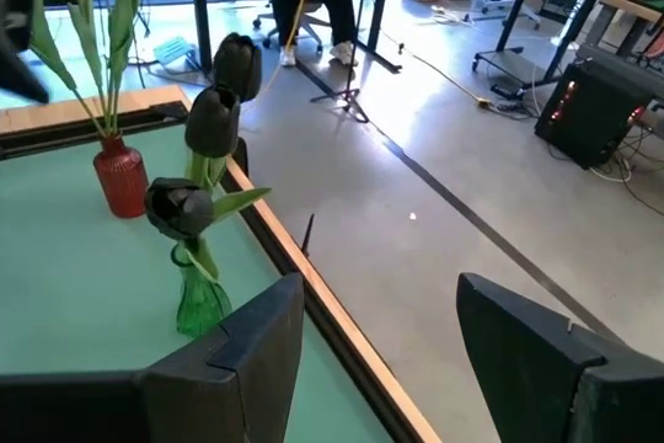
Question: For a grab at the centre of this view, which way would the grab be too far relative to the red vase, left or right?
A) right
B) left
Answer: A

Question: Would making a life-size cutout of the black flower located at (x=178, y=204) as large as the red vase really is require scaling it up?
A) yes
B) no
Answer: A

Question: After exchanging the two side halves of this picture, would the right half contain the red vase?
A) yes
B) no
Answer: A

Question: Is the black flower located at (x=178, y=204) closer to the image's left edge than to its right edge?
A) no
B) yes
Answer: B

